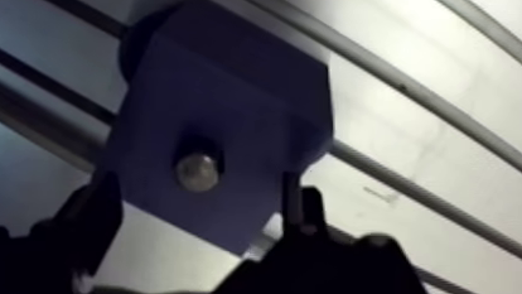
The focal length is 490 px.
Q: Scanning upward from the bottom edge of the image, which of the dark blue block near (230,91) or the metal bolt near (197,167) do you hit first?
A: the metal bolt
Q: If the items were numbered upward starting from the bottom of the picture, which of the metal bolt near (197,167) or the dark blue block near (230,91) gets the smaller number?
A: the metal bolt
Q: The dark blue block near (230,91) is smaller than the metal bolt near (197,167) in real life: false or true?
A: false
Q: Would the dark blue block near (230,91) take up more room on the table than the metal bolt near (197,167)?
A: yes
